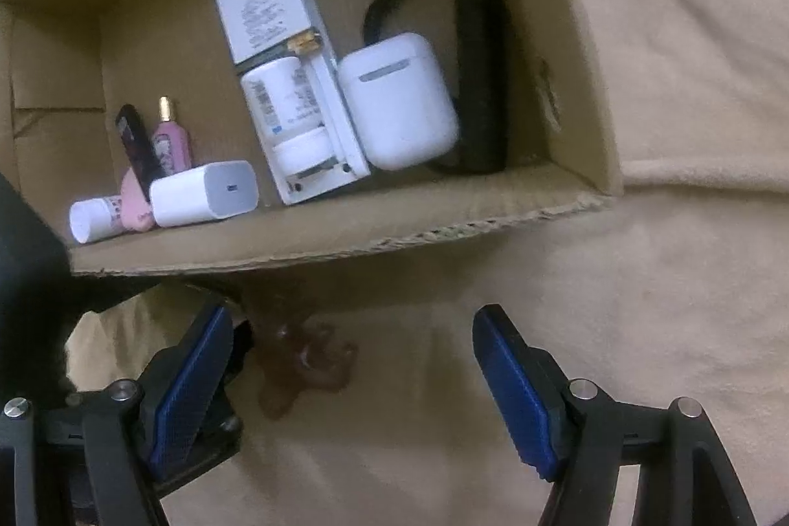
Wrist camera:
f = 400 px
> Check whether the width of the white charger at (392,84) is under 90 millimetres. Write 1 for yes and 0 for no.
1
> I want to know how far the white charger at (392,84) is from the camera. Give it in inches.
6.1 inches
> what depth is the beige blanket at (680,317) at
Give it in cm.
11.7 centimetres
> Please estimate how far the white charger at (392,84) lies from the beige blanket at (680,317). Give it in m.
0.154 metres
